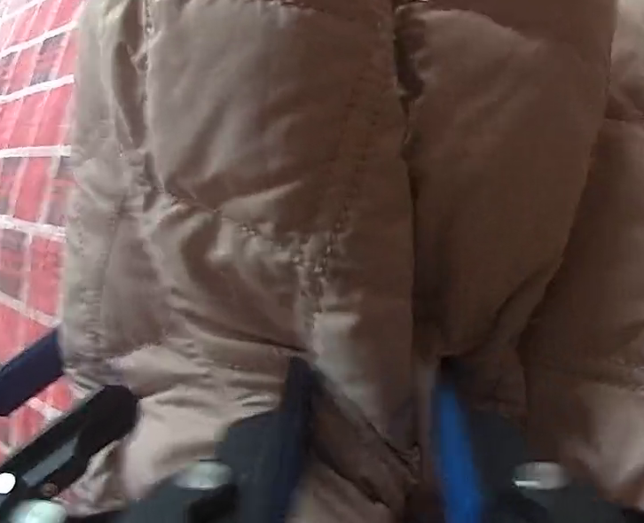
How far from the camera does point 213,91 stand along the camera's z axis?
0.333 ft

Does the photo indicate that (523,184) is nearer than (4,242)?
Yes

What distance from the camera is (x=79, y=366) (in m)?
0.168

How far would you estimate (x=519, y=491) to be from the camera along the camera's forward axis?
71 mm

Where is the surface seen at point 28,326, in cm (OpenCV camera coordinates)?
(-16.9, 3.8, 27.8)

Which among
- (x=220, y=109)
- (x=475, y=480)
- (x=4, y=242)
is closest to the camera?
(x=475, y=480)

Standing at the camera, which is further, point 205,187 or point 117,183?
point 117,183

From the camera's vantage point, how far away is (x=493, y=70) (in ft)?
0.350

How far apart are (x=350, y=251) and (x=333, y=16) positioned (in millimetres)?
45

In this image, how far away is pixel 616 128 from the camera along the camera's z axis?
0.443 feet

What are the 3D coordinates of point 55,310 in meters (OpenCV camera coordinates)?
(-0.143, 0.027, 0.267)

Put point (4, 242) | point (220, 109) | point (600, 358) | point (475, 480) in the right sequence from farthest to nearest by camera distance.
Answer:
point (4, 242)
point (600, 358)
point (220, 109)
point (475, 480)

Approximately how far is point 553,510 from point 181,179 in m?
0.094

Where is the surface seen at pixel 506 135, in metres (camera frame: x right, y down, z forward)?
(0.040, -0.027, 0.110)

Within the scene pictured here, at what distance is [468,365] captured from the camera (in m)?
0.128

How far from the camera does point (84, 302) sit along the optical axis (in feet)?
0.508

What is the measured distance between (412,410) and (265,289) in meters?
0.041

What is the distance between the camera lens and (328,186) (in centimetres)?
10.2

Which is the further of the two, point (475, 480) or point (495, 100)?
point (495, 100)

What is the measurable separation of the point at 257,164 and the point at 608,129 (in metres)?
0.101

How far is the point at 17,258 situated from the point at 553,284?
11.76 inches

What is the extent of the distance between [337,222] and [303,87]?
0.026 m

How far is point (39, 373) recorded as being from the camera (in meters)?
0.186
